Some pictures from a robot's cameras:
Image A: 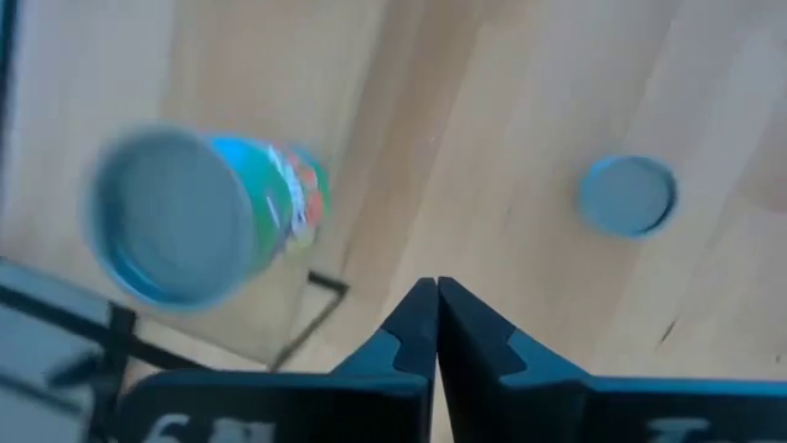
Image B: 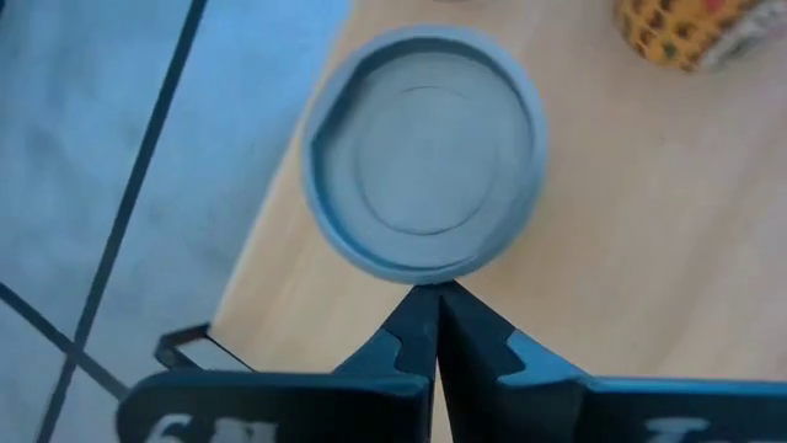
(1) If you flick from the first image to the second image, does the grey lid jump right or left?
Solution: Right
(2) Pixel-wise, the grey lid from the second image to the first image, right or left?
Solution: Left
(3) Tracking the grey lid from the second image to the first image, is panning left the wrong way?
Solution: No
